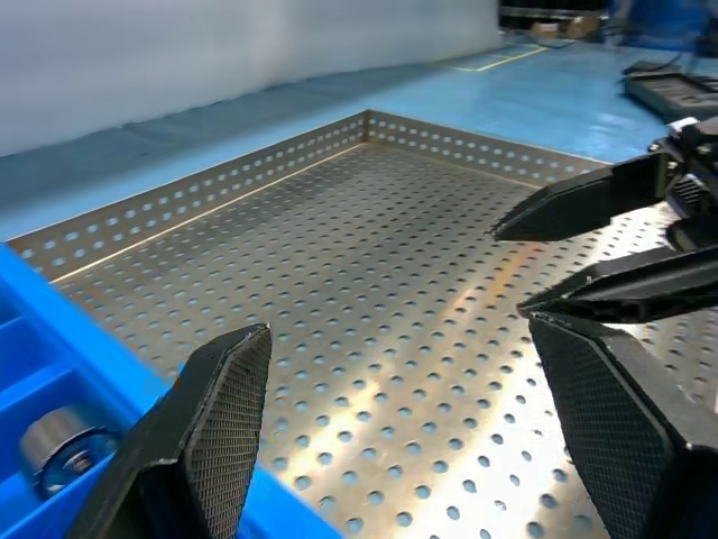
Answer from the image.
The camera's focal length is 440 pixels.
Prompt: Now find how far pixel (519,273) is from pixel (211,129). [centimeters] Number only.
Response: 40.8

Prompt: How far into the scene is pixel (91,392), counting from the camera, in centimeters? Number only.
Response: 18.2

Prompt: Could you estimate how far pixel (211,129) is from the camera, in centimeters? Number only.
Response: 53.5

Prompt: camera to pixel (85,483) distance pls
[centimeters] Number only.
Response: 14.1

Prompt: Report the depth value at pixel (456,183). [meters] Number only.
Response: 0.427

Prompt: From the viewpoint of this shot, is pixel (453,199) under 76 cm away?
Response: yes

